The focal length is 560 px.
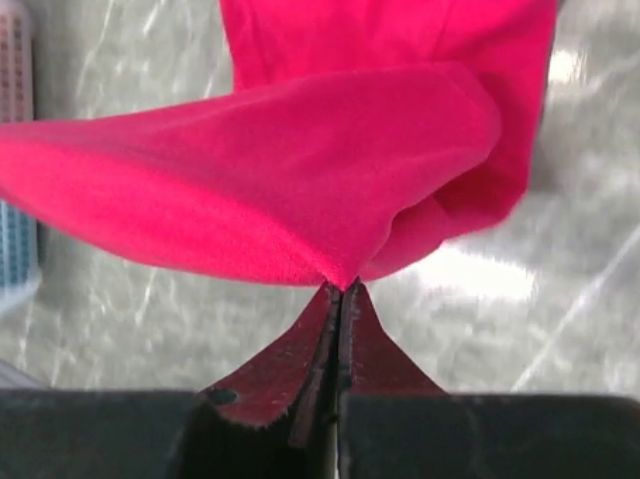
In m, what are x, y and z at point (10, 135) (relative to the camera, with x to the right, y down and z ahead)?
(-0.123, -0.041, 0.229)

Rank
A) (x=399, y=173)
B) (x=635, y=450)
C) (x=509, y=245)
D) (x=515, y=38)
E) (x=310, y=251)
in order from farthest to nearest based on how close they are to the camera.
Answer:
(x=509, y=245), (x=515, y=38), (x=399, y=173), (x=310, y=251), (x=635, y=450)

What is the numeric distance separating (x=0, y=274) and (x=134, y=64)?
23.5cm

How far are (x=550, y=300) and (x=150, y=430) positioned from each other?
300mm

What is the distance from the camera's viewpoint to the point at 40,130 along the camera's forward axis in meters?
0.23

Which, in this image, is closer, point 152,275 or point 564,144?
point 564,144

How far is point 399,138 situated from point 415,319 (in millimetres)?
145

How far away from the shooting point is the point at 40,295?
0.58 metres

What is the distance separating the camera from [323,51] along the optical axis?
337 millimetres

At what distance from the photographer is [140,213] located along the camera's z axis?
19.2 centimetres

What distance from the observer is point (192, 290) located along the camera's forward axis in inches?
18.01

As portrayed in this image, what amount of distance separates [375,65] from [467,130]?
8.6 centimetres

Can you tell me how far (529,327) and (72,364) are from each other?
0.46m

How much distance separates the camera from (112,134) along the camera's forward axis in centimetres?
22.1

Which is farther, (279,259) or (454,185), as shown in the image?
(454,185)

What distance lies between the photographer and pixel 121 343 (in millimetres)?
523

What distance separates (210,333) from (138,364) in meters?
0.10

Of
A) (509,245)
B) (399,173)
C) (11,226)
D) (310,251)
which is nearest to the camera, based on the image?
(310,251)

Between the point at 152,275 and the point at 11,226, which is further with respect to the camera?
the point at 11,226

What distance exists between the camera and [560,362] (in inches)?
11.90

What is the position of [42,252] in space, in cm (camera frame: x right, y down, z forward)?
(-27.2, 1.3, 56.6)

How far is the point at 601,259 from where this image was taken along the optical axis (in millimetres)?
280

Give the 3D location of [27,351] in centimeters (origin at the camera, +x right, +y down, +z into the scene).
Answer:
(-31.3, 12.0, 62.0)
